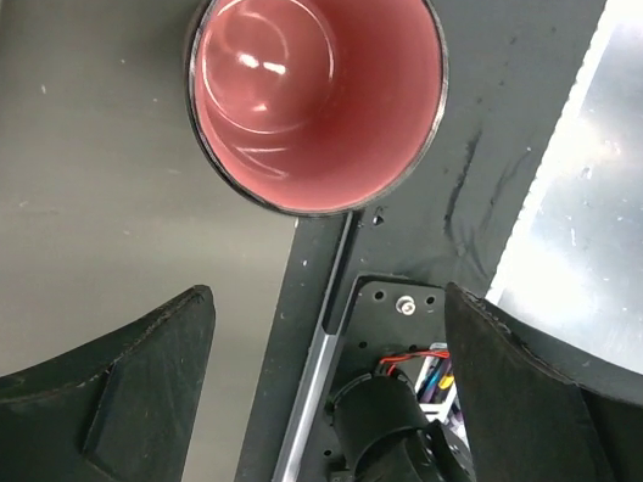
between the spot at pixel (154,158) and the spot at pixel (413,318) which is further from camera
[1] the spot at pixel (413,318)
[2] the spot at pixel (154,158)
1
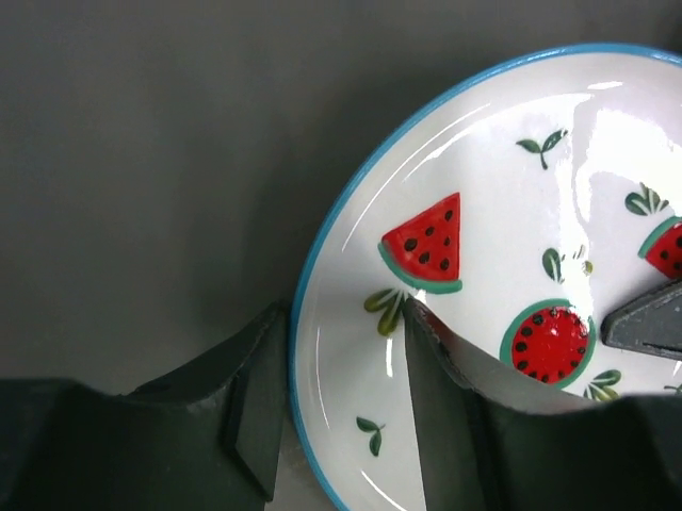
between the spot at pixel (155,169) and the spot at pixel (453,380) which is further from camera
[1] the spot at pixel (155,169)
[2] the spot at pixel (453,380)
1
